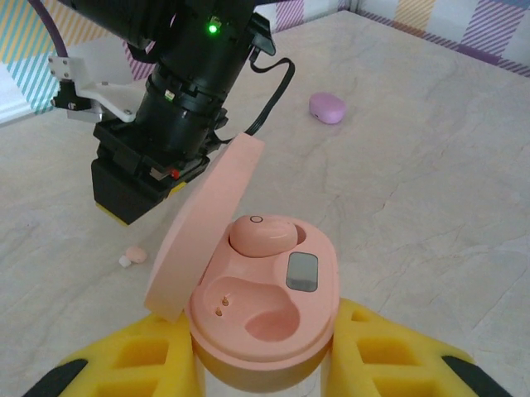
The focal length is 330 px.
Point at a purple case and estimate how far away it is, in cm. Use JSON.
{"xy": [328, 107], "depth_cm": 47.9}
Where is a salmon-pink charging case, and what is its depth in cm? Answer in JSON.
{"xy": [252, 280], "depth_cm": 8.5}
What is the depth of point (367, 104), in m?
0.527
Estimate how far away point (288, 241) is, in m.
0.097
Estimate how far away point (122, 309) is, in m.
0.303
